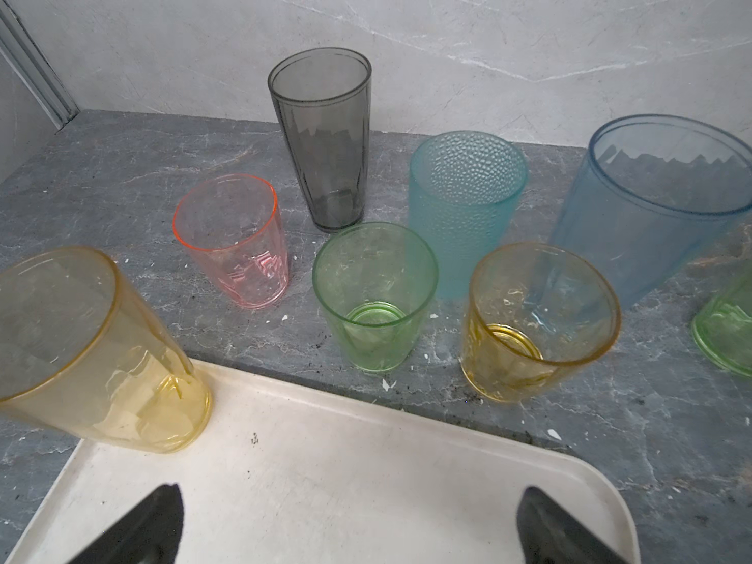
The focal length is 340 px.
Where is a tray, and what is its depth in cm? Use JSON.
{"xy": [351, 503], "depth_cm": 23.4}
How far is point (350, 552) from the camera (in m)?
0.220
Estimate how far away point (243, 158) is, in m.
0.458
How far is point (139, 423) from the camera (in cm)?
20.6
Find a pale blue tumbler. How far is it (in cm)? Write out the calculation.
Location: (470, 217)
Opposite edges: (409, 189), (502, 233)
Span in the image = √((502 − 409)² + (233 − 189)²) = 103 px
Actual span ≈ 7.0 cm
Depth = focal length × actual span ÷ span in the image = 340 × 7.0 ÷ 103 = 23.1 cm
